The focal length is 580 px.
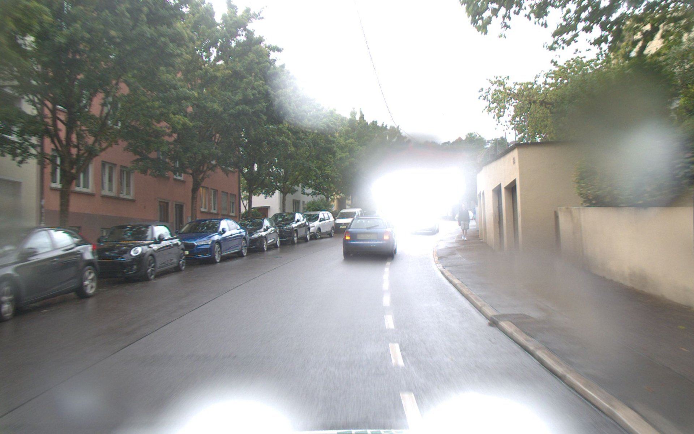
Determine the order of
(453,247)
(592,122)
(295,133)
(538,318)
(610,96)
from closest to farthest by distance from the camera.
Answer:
(538,318)
(610,96)
(592,122)
(453,247)
(295,133)

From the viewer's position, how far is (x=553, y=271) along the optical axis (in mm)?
13160

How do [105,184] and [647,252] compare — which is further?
[105,184]

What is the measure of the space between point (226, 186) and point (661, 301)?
32.3 m

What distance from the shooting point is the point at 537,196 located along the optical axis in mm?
16503

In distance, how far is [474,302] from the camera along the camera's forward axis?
10.2 metres

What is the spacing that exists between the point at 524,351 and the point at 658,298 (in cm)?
342

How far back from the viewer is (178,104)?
18156 millimetres

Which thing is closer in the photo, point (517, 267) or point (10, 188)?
point (517, 267)

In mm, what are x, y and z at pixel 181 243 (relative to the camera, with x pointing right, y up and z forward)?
(-4981, -845, 16948)

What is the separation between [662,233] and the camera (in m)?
9.05

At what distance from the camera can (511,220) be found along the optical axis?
1927 cm

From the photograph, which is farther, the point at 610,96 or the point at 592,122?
the point at 592,122

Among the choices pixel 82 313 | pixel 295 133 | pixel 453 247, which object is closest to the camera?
pixel 82 313

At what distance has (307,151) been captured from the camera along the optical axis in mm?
39475

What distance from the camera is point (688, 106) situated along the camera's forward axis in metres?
11.6

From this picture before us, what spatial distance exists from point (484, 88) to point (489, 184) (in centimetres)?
444

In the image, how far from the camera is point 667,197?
8.55 meters

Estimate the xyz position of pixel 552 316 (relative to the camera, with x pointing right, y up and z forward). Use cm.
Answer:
(271, -134, 793)

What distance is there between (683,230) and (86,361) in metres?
7.95

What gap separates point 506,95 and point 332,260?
10424 mm

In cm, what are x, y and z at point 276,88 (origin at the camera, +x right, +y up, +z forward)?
(-341, 531, 2607)

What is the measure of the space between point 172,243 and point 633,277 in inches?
464
